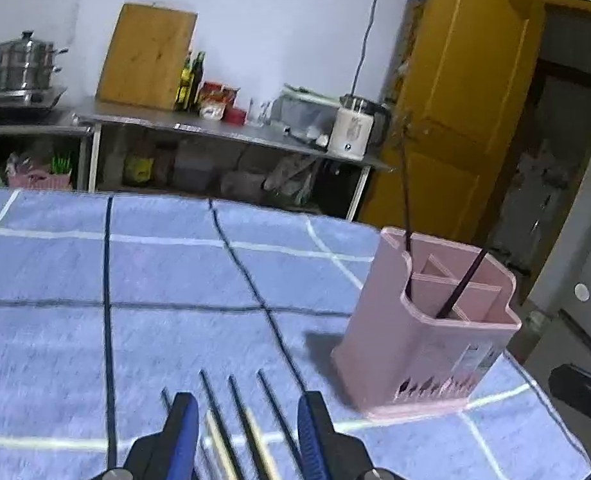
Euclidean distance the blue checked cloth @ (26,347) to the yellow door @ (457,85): 1.85 m.
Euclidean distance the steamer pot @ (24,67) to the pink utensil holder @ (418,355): 1.38 m.
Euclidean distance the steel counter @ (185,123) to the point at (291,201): 0.65 m.
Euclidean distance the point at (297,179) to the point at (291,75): 0.49 m.
